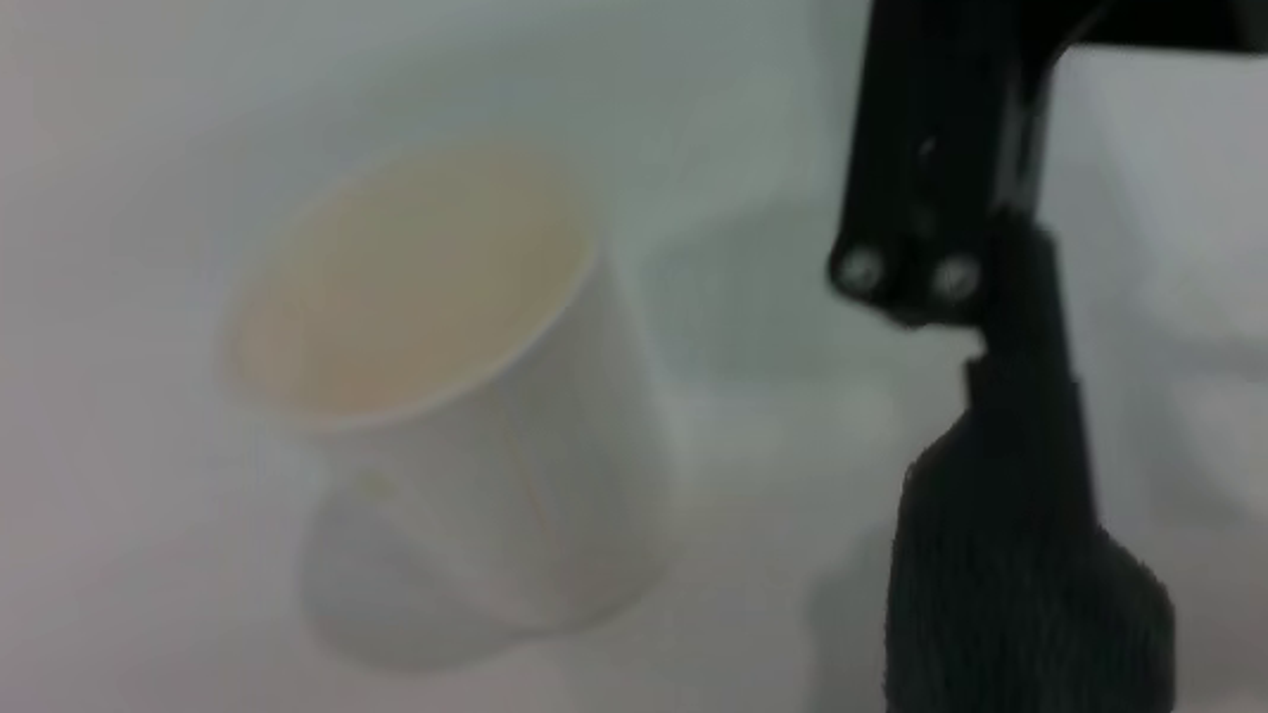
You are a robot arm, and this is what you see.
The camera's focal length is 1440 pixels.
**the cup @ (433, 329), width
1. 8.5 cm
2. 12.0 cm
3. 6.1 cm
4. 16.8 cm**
3. 6.1 cm

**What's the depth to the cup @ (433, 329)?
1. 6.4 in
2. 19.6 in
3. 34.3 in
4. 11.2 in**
4. 11.2 in

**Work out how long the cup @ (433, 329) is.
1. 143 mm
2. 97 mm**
2. 97 mm

